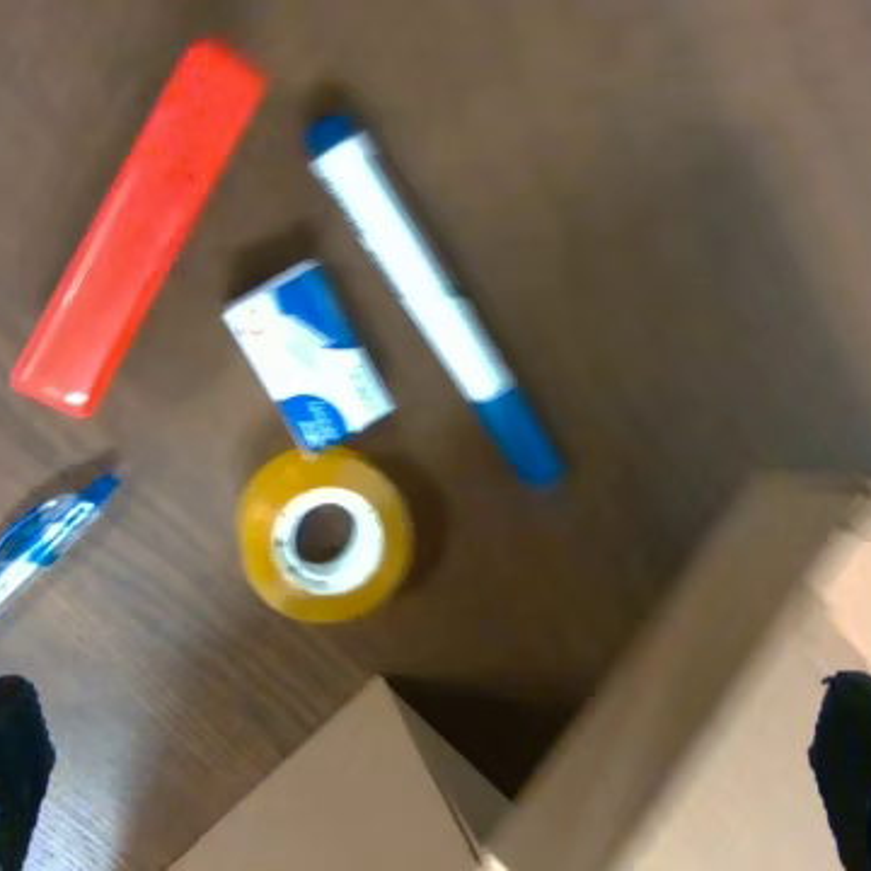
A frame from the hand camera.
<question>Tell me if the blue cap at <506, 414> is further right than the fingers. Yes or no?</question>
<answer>Yes.</answer>
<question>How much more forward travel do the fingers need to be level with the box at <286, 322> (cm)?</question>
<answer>Roughly 15.6 cm.</answer>
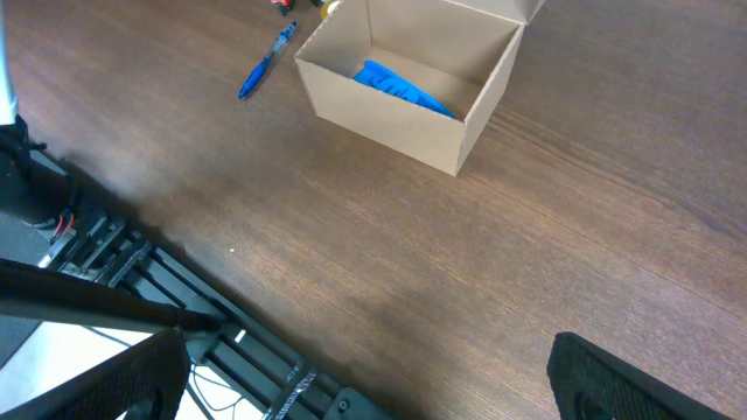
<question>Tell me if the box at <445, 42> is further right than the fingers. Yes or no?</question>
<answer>Yes.</answer>
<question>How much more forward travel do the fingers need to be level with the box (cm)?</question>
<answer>Roughly 41.7 cm.</answer>
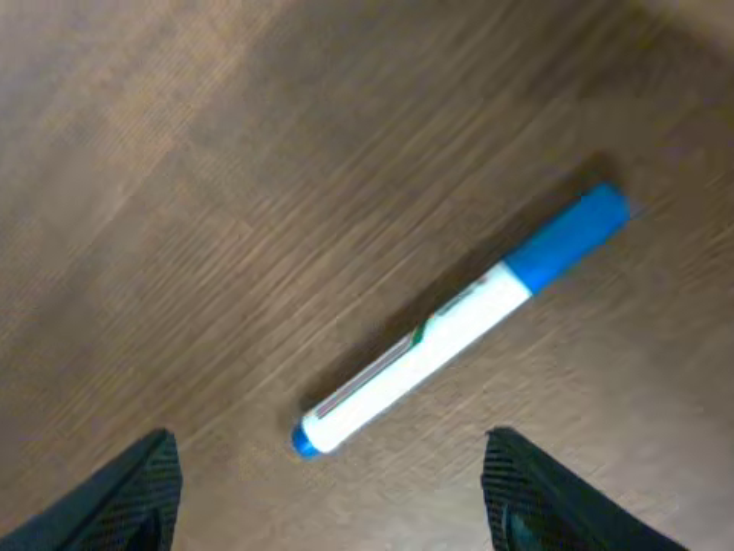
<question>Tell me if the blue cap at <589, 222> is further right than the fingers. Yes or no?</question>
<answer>Yes.</answer>
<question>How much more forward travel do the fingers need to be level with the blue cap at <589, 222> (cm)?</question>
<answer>Roughly 7.6 cm.</answer>
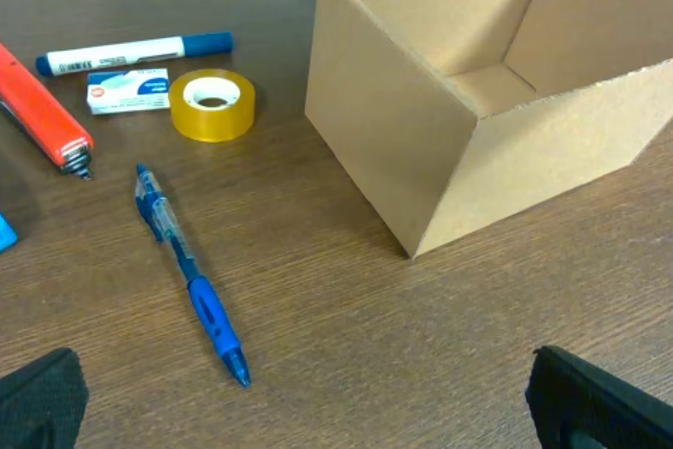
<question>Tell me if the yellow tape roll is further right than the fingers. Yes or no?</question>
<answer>No.</answer>
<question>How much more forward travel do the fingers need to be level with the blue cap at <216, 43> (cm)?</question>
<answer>Roughly 30.0 cm.</answer>
